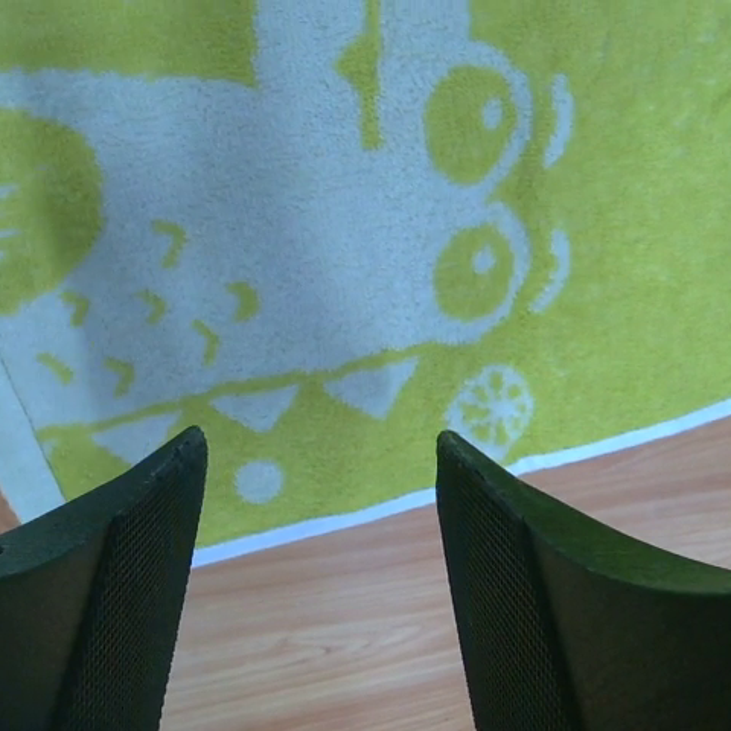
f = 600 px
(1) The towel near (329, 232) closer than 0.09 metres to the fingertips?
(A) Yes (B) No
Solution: A
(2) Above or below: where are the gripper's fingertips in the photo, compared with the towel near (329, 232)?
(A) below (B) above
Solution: A
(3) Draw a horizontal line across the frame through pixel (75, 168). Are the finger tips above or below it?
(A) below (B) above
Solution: A
